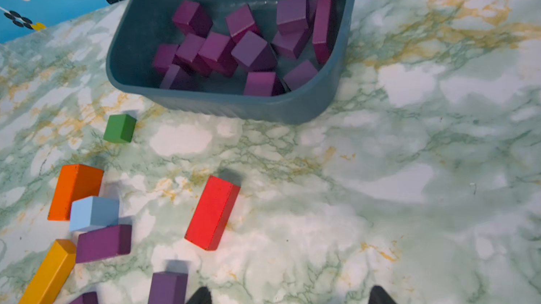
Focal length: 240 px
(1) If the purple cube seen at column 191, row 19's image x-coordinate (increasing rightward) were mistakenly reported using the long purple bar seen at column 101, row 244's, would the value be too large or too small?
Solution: Too small
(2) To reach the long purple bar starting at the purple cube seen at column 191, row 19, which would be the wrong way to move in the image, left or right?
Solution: Right
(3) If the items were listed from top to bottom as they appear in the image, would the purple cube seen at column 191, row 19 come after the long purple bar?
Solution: No
